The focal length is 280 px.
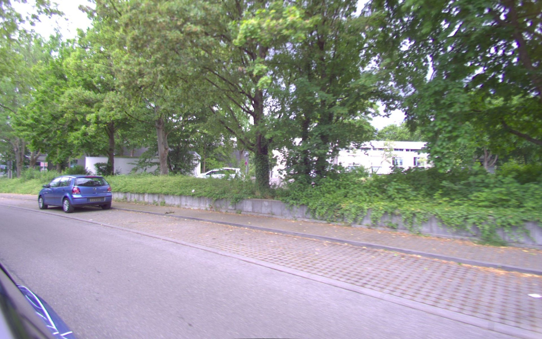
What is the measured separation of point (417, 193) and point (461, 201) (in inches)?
34.4

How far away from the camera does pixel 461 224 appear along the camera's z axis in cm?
557

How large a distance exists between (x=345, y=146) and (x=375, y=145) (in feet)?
2.69

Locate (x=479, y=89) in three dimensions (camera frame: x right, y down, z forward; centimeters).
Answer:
(758, -272, 1003)

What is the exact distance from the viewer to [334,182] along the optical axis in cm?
836

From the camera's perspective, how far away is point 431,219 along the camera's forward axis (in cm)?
593

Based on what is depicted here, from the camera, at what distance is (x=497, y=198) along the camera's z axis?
5547 millimetres

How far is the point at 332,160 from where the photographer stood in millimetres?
8094

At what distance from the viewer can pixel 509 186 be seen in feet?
18.5

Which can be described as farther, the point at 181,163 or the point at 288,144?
the point at 181,163

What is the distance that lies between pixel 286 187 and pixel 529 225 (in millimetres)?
6117

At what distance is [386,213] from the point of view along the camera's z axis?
653 centimetres

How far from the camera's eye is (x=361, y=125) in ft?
28.6

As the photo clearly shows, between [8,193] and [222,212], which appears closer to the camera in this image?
[222,212]

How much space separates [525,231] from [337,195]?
377cm

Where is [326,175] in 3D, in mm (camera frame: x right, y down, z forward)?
(1897, 208, 8905)

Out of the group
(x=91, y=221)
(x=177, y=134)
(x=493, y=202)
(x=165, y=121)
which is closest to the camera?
(x=493, y=202)

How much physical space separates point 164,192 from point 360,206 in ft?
29.2

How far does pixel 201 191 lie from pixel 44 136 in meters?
18.8

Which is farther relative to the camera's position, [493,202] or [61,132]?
[61,132]

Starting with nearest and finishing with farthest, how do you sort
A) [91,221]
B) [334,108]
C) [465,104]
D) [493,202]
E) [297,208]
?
1. [493,202]
2. [465,104]
3. [297,208]
4. [334,108]
5. [91,221]

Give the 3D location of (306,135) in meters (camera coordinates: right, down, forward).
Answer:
(1.23, -1.00, 8.80)

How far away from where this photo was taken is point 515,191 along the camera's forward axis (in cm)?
549
